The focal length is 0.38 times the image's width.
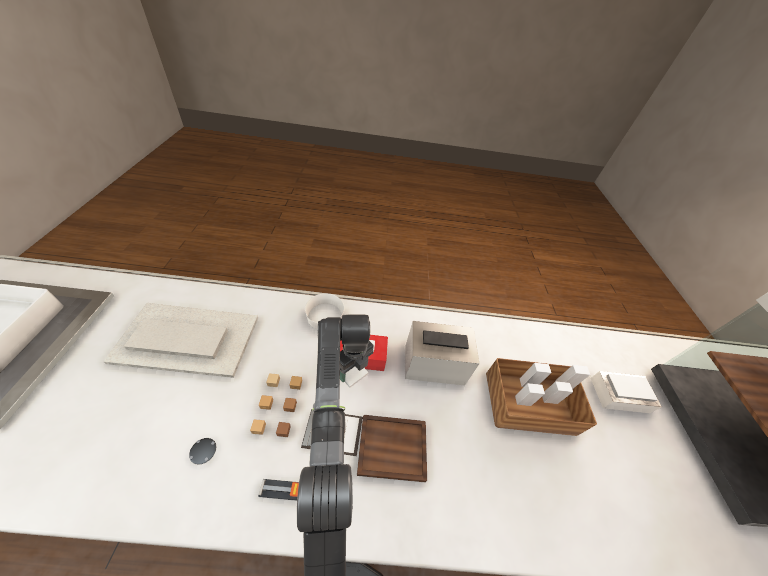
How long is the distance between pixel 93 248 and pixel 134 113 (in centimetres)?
196.2

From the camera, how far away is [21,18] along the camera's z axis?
253.0 cm

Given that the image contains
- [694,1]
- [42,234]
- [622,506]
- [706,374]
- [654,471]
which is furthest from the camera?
[694,1]

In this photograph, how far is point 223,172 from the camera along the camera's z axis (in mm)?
3947

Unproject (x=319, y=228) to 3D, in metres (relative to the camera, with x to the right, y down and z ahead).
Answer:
(-0.699, -0.645, 3.409)

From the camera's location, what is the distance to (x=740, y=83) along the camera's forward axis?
2.989 meters

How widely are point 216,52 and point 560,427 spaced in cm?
597.4

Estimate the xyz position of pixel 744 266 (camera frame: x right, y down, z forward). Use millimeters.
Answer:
(3186, -190, 2780)

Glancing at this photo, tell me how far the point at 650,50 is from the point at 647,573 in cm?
584.9

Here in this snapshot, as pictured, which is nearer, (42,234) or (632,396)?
(632,396)

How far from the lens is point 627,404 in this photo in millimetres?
1302

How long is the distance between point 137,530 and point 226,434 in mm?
318

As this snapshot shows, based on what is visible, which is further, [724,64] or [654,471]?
[724,64]

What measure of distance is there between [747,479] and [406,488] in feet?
4.065

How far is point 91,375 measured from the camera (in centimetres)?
120.4

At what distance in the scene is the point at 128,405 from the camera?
114.7 centimetres

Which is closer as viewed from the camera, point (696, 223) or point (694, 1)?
point (696, 223)

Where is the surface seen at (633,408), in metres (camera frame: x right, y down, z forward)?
(1.052, 0.508, 1.326)

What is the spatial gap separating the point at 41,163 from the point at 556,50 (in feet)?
19.558

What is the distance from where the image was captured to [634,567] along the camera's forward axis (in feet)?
3.248

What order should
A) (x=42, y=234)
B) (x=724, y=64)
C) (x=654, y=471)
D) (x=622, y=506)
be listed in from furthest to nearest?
(x=724, y=64), (x=42, y=234), (x=654, y=471), (x=622, y=506)

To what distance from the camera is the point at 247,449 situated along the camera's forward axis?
43.05 inches

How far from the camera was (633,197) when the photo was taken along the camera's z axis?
4102mm
